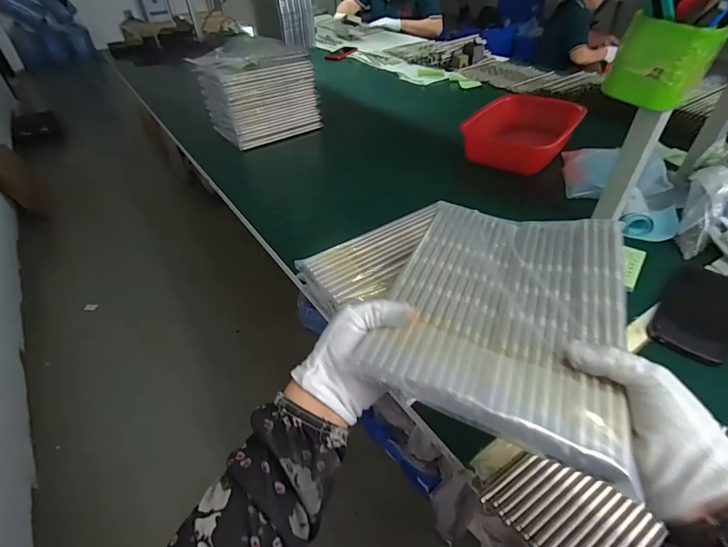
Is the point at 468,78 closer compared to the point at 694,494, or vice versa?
the point at 694,494

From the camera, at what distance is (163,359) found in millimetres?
1846

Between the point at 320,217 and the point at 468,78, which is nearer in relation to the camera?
the point at 320,217

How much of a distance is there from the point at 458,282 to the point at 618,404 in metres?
0.144

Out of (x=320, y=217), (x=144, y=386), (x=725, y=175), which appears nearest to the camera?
(x=725, y=175)

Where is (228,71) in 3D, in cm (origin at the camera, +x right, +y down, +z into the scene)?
(-31.1, -46.6, 90.4)

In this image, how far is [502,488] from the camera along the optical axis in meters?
0.355

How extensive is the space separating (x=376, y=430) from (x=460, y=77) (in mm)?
1238

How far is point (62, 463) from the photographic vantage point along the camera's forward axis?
146.0 centimetres

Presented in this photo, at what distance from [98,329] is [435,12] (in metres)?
2.425

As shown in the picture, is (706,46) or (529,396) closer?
(529,396)

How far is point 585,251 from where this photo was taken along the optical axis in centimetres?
35.6

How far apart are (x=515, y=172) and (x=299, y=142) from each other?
0.579 metres

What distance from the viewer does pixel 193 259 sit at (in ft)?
6.888

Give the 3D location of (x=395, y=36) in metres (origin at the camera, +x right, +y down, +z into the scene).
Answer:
(0.176, -1.307, 2.164)

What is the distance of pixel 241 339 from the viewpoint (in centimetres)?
220.2

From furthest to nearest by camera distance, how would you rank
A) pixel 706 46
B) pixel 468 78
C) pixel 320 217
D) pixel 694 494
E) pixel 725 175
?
pixel 468 78 → pixel 320 217 → pixel 725 175 → pixel 706 46 → pixel 694 494

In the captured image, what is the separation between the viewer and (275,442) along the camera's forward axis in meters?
0.266

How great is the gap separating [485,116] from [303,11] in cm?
136.2

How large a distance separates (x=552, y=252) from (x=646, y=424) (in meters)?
0.172

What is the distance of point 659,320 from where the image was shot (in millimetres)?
499

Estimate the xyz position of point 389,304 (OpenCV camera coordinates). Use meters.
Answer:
(0.019, 0.023, 0.291)

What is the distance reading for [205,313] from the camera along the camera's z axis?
207.4 cm
